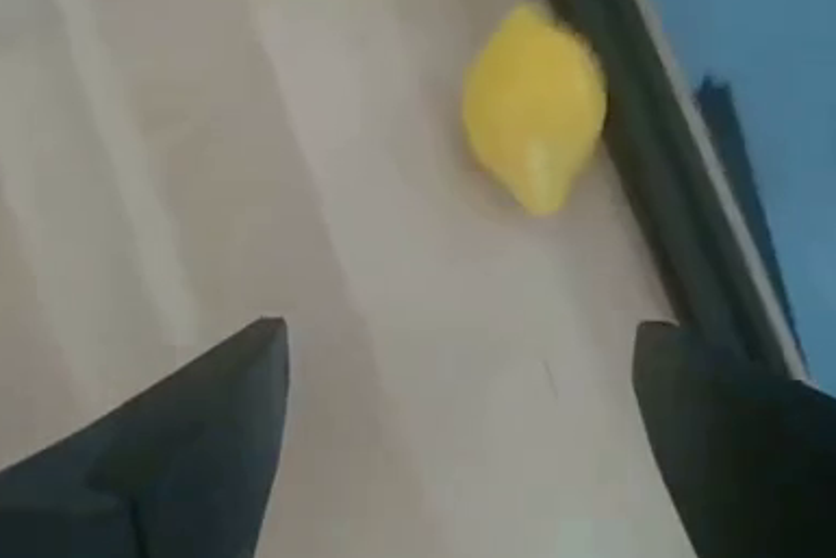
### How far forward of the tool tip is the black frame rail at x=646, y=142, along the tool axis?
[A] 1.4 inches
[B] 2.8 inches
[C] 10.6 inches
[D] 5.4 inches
[D]

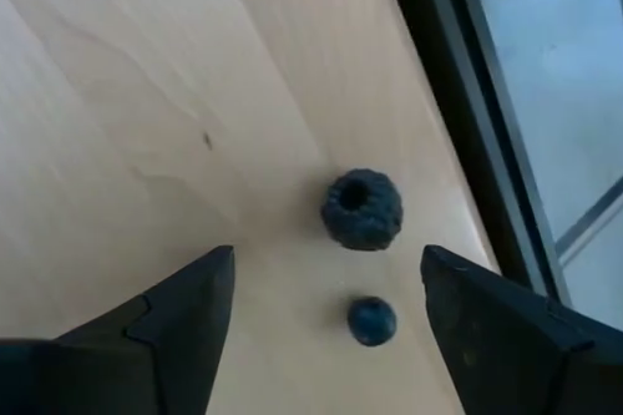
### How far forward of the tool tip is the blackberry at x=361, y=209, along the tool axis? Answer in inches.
0.3 inches

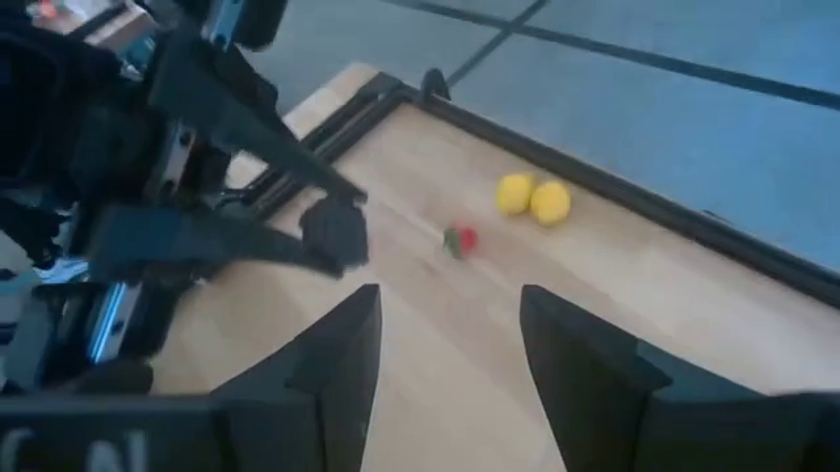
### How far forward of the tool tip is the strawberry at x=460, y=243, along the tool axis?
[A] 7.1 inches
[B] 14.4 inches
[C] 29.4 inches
[B]

